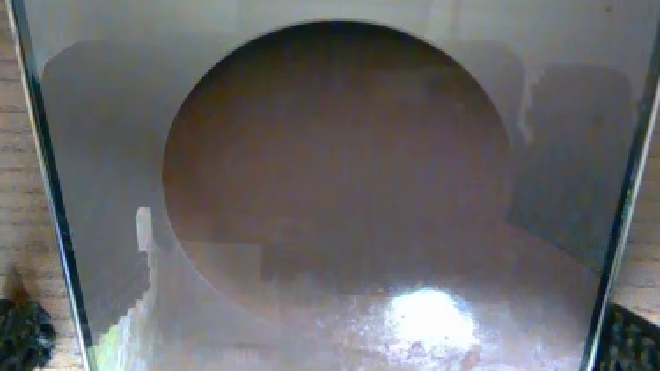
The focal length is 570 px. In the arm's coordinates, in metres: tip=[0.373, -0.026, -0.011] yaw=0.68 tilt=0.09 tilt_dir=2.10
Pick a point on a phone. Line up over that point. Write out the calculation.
Phone: at (344, 2)
Going straight down, the gripper lands at: (302, 334)
Offset right in the picture ~ 0.004 m
Offset up in the picture ~ 0.056 m
Picture right, in the arm's axes = (cos(yaw), sin(yaw)) = (cos(0.68), sin(0.68)) = (0.778, 0.629)
Picture up, in the arm's axes = (-sin(yaw), cos(yaw)) = (-0.629, 0.778)
Move = offset right * picture right + offset up * picture up = 0.004 * (0.778, 0.629) + 0.056 * (-0.629, 0.778) = (-0.032, 0.046) m
Target = tip + move = (0.373, -0.026) + (-0.032, 0.046) = (0.341, 0.020) m
Distance to move = sqrt((-0.032)**2 + 0.046**2) = 0.056 m
Lined up before moving (within 0.02 m)? 0.056 >= 0.02, so no
